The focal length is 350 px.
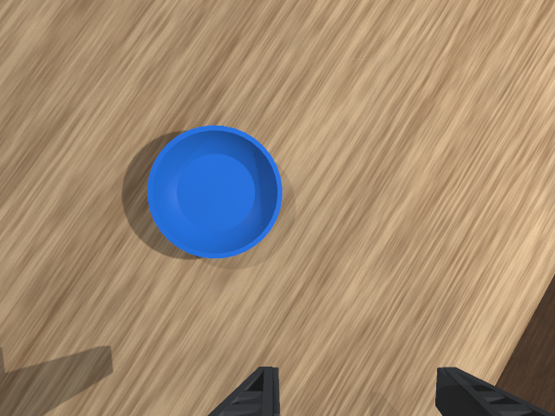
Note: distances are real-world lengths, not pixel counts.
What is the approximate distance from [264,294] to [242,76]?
14.1cm

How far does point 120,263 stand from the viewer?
0.21 metres

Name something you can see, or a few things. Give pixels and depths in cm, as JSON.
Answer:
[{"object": "bowl", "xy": [214, 191], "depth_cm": 21.7}]

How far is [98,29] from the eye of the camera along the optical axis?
205 mm

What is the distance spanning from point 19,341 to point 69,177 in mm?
98

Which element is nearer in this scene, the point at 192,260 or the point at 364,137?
the point at 192,260

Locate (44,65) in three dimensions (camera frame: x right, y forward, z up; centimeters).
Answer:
(-13.3, 20.0, 8.2)

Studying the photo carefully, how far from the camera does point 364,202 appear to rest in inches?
9.53

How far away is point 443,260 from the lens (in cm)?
25.6

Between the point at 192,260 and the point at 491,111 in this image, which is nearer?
the point at 192,260

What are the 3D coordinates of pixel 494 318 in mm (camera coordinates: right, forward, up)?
(165, 266, -84)

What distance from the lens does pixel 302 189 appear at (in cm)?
23.3

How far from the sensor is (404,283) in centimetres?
25.0

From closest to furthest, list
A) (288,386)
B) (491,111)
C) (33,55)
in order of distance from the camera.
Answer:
(33,55), (288,386), (491,111)

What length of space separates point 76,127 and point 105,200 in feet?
0.15

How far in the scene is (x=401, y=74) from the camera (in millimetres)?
245

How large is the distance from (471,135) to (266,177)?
0.16 meters

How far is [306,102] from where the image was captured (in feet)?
0.76
